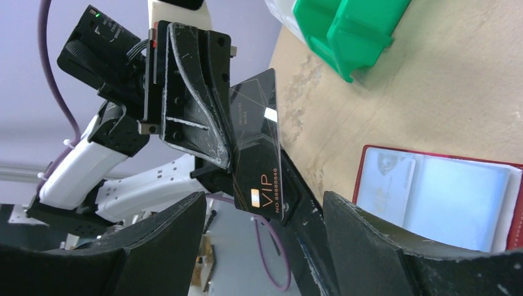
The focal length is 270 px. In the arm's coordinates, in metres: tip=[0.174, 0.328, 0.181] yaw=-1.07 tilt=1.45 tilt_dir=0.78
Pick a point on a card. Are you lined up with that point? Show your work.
Card: at (262, 203)
Spot straight below the gripper: (449, 221)
Gap right in the image ~ -0.017 m
Gap up in the image ~ 0.002 m
Image right, in the arm's axes = (cos(yaw), sin(yaw)) = (cos(-1.07), sin(-1.07)) = (0.480, -0.877)
Image up, in the arm's axes = (-sin(yaw), cos(yaw)) = (0.877, 0.480)
Move = gap right * image right + gap up * image up = -0.017 * (0.480, -0.877) + 0.002 * (0.877, 0.480) = (-0.006, 0.016) m
Target = tip + move = (0.174, 0.328) + (-0.006, 0.016) = (0.168, 0.344) m
Distance to move = sqrt((-0.006)**2 + 0.016**2) = 0.017 m
Lined up (within 0.02 m)? 0.017 < 0.02, so yes
